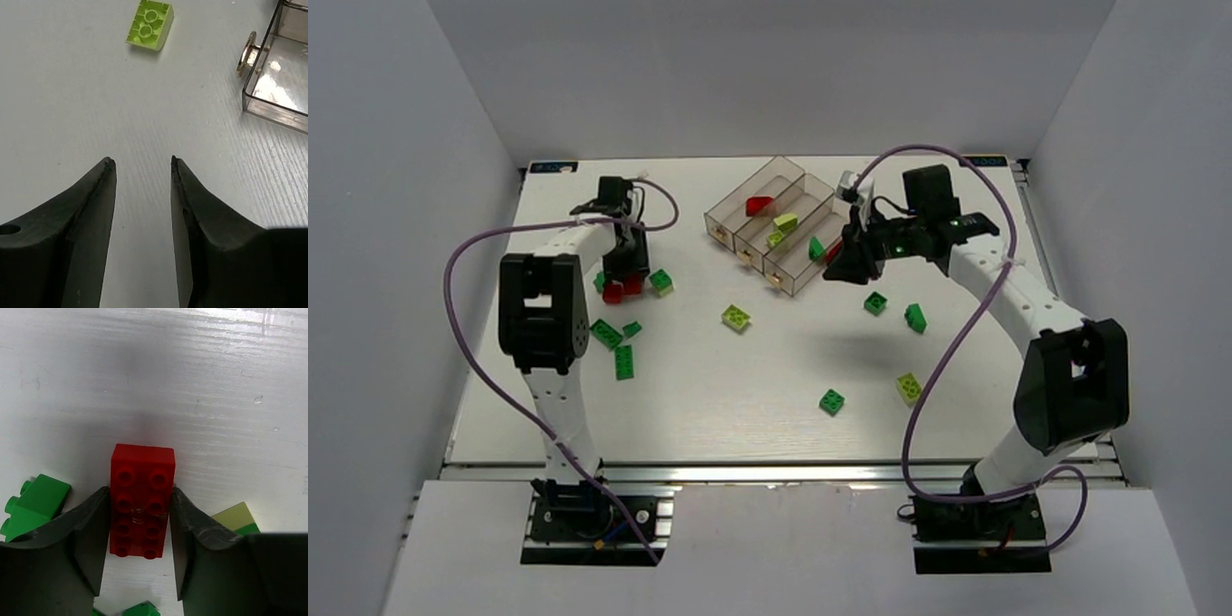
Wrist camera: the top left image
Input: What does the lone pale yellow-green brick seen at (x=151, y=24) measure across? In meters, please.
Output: about 0.035 metres
